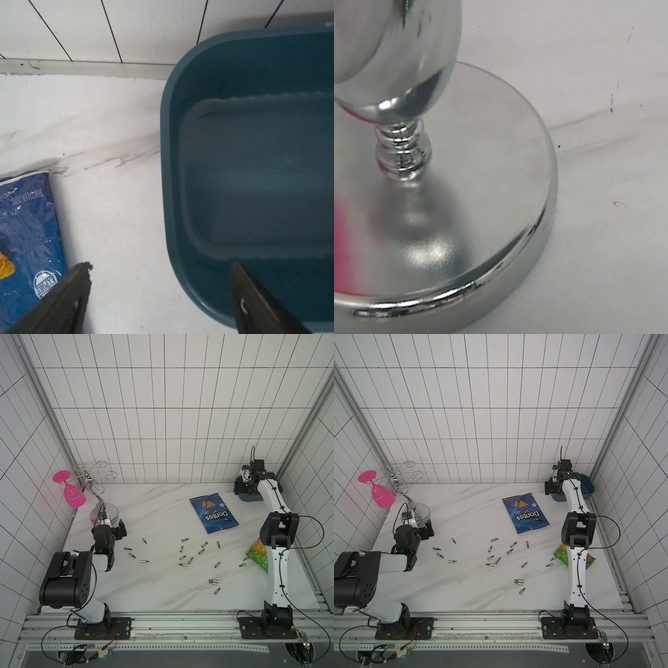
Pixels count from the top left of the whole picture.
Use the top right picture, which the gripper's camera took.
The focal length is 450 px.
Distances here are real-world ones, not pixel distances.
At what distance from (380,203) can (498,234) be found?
5.3 cm

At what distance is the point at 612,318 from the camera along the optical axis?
195 millimetres

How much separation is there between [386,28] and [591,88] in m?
0.164

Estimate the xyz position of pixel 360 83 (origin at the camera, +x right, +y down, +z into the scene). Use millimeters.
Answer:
(-48, -28, 154)

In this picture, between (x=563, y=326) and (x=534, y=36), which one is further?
(x=534, y=36)

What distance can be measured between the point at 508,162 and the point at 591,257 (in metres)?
0.056

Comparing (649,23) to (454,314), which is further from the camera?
(649,23)

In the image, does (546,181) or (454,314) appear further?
(546,181)

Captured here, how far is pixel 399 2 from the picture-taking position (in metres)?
0.136

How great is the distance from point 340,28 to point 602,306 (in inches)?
5.78

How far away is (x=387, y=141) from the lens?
190 millimetres

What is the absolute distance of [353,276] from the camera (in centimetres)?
17.8

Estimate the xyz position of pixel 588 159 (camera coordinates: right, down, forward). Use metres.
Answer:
(0.048, -0.004, 0.243)

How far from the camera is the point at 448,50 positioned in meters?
0.154

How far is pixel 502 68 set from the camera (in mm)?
281

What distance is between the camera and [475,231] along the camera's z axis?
0.642 feet

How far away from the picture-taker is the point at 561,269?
206 mm

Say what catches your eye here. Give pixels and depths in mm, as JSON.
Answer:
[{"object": "chrome stand", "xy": [403, 202], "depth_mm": 200}]
